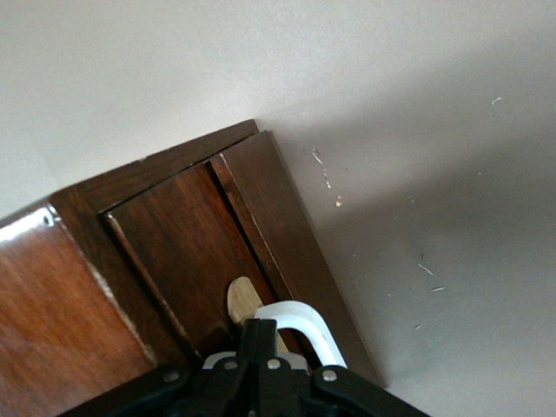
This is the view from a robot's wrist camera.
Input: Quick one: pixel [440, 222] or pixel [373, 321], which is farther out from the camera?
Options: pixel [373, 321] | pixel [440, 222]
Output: pixel [373, 321]
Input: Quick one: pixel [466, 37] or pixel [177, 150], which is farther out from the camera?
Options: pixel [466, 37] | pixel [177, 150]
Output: pixel [466, 37]
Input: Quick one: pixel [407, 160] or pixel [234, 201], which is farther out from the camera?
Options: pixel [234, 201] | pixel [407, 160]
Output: pixel [407, 160]
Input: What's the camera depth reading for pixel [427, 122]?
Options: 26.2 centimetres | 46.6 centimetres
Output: 26.2 centimetres
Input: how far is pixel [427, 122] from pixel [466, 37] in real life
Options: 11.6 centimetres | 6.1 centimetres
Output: 6.1 centimetres
